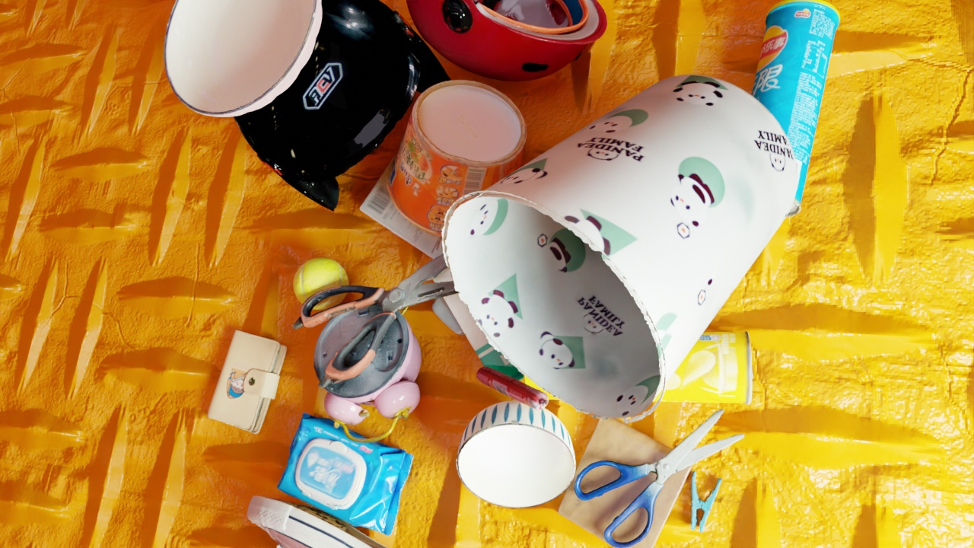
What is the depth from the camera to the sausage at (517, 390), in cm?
69.6
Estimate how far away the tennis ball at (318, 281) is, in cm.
84.5
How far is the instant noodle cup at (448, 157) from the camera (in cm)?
75.9
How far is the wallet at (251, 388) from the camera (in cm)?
87.2
